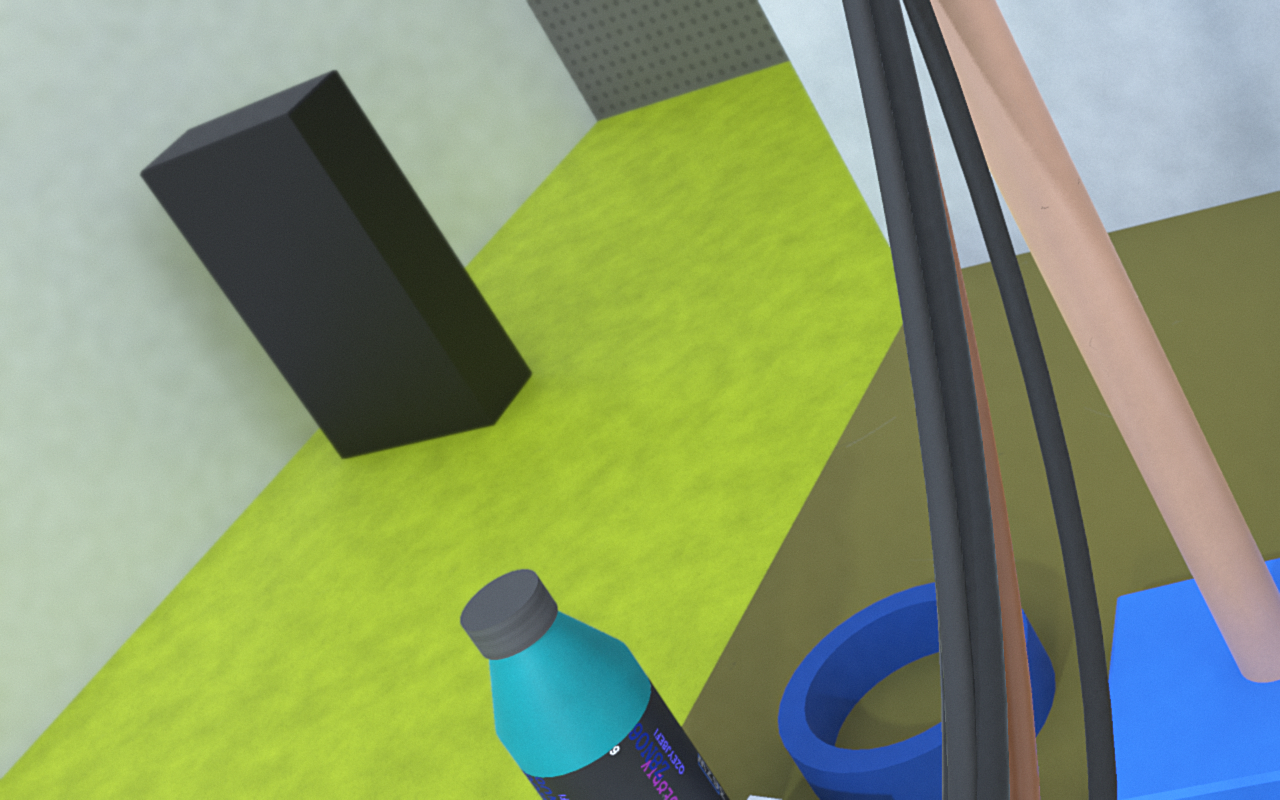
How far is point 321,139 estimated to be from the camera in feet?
9.542

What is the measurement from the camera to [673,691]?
2.192 m

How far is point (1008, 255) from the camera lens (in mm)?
485

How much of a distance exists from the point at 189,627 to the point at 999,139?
106.49 inches

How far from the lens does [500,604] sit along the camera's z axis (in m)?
0.629

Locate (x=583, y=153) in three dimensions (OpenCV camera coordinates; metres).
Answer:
(-0.120, -0.522, 4.078)

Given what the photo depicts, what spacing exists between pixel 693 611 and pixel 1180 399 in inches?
69.87

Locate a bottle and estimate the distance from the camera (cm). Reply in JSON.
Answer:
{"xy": [578, 703], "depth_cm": 62.6}

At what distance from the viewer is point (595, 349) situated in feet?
10.334

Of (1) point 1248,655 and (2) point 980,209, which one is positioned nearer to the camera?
(2) point 980,209

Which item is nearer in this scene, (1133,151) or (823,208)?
(1133,151)

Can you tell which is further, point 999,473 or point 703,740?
point 703,740

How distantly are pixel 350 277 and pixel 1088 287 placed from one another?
2.558 m

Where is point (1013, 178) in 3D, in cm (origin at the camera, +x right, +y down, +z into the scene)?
(10.2, -6.0, 52.6)

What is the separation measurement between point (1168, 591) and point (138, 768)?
2.307 m

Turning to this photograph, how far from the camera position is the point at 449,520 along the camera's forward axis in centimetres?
289.0

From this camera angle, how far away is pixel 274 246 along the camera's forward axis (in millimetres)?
3054

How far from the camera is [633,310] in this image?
10.514 ft
